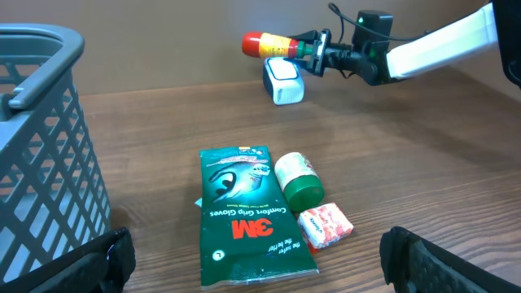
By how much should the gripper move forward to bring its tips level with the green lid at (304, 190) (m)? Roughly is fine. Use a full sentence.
The along-axis distance from the fingertips to the green lid at (304, 190) works out to 0.27 metres.
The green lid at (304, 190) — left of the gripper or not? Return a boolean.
false
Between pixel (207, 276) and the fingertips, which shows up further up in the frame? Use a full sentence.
The fingertips are further up in the frame.
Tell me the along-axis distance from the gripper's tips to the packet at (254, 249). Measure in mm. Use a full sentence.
Moving straight along its axis, the tool tip reaches the level of the packet at (254, 249) after 175 millimetres.
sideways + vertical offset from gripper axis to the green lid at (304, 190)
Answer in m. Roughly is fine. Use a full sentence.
The alignment correction needed for the green lid at (304, 190) in the gripper's own frame is 0.07 metres right and 0.17 metres down.
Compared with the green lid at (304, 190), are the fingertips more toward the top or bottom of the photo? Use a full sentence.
The fingertips are closer to the bottom edge than the green lid at (304, 190).
